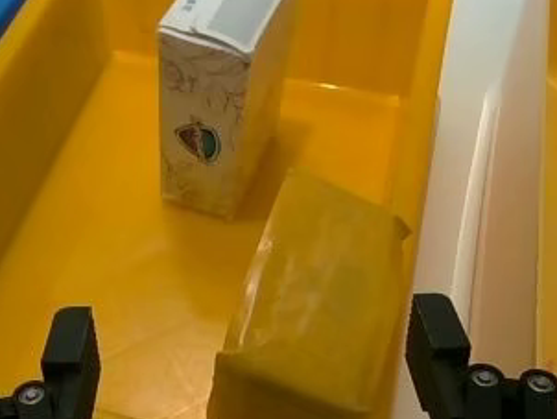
**Question:** Which of the tan soap-like block near (310,294) and the spot at pixel (238,200) is at the front, depth-wise?
[A] the spot at pixel (238,200)
[B] the tan soap-like block near (310,294)
**Answer:** [B] the tan soap-like block near (310,294)

**Question:** Which of the spot at pixel (338,91) and the spot at pixel (438,74) is at the front, depth-wise?
[A] the spot at pixel (338,91)
[B] the spot at pixel (438,74)
**Answer:** [B] the spot at pixel (438,74)

**Question:** Which of the spot at pixel (441,412) and the spot at pixel (137,58) is at the front, depth-wise?
[A] the spot at pixel (441,412)
[B] the spot at pixel (137,58)
**Answer:** [A] the spot at pixel (441,412)

**Question:** Find the depth of the spot at pixel (303,375).
[A] 0.593 m
[B] 0.316 m
[C] 0.090 m
[D] 0.169 m
**Answer:** [D] 0.169 m

**Question:** camera to the spot at pixel (419,342) distance pls
[A] 0.170 m
[B] 0.321 m
**Answer:** [A] 0.170 m

**Question:** Compute the norm of the vector from the spot at pixel (338,91) to the tan soap-like block near (310,294).
[A] 0.045 m
[B] 0.442 m
[C] 0.206 m
[D] 0.096 m
**Answer:** [C] 0.206 m

**Question:** need distance the spot at pixel (438,74) to the spot at pixel (137,58)
[A] 0.333 m
[B] 0.661 m
[C] 1.314 m
[D] 0.168 m
**Answer:** [D] 0.168 m

